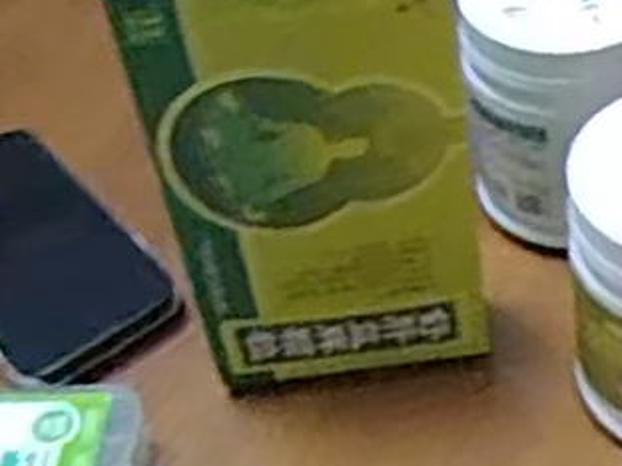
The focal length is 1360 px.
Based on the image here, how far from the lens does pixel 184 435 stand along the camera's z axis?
1.842ft

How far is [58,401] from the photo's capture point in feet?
1.746

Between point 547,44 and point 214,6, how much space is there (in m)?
0.157

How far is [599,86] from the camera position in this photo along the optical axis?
0.526m

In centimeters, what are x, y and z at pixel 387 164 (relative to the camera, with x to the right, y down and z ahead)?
(2.7, -2.4, 47.9)

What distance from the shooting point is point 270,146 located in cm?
47.2

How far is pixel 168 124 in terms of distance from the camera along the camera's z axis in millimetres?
466

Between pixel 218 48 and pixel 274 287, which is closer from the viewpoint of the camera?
pixel 218 48

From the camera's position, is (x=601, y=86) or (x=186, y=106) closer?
(x=186, y=106)

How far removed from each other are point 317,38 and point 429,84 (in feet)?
0.141

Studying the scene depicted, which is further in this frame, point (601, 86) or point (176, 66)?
point (601, 86)

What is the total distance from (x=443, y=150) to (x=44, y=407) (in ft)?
0.615

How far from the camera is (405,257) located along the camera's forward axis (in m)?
0.514

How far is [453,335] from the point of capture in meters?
0.549

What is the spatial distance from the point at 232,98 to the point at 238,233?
0.217ft

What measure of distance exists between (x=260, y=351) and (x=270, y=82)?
0.139 m

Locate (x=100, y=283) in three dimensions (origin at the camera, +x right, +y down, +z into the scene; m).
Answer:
(-0.094, 0.023, 0.615)

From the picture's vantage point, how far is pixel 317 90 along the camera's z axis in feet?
1.493

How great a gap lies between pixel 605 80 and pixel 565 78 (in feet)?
0.051

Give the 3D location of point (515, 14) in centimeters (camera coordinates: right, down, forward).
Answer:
(8.2, -8.8, 54.1)

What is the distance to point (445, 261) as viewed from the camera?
51.5 cm
